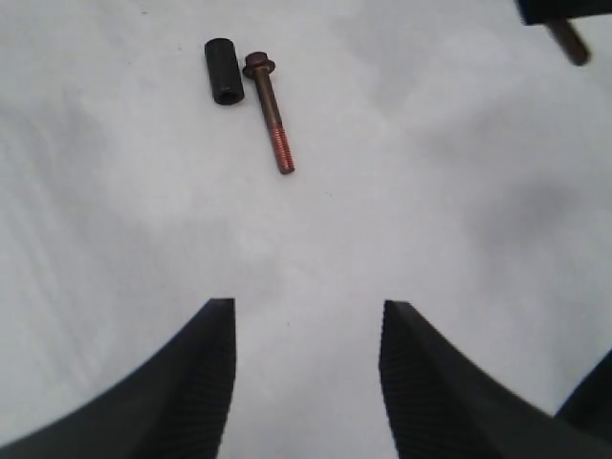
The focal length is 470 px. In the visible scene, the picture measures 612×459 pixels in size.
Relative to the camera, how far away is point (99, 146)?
0.243 m

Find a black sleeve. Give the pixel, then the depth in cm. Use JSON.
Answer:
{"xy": [225, 70], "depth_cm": 27.5}

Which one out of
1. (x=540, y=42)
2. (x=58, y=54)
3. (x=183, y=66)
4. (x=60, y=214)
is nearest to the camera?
(x=60, y=214)

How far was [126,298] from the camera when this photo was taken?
0.734 feet

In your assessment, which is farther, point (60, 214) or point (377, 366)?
point (377, 366)

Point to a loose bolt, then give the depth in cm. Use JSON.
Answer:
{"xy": [270, 114], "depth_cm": 28.7}

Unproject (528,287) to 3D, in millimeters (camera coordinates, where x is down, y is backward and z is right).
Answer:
(58, -350, 163)

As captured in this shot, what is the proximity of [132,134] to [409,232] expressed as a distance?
0.601 feet

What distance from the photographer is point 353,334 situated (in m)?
0.271

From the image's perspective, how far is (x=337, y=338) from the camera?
26.6 centimetres

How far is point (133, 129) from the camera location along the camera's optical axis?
0.836 feet

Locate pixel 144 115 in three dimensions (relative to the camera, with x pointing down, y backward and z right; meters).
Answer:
(-0.052, -0.261, -0.089)

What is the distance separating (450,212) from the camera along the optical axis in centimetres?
34.2

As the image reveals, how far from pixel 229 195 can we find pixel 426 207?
0.144 metres

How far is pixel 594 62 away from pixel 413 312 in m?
0.540

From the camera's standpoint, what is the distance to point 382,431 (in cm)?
25.9

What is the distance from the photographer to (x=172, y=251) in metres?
0.241

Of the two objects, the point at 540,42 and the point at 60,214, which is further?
the point at 540,42

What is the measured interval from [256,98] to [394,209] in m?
0.117
